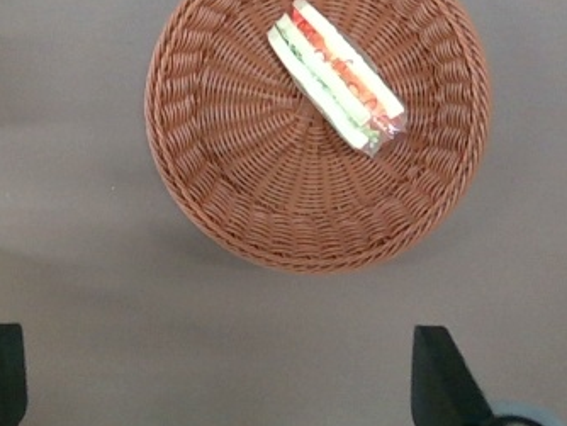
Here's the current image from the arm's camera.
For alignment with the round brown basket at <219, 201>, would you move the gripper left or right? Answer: left
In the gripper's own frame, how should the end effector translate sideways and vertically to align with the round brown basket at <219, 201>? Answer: left: 3.4 centimeters, then down: 9.0 centimeters
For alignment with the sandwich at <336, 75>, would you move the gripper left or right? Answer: right
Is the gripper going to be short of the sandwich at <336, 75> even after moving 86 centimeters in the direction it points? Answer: no
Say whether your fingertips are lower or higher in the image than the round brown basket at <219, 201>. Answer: lower
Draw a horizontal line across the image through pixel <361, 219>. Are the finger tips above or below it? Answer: below
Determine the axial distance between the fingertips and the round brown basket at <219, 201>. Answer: 42.9 centimeters
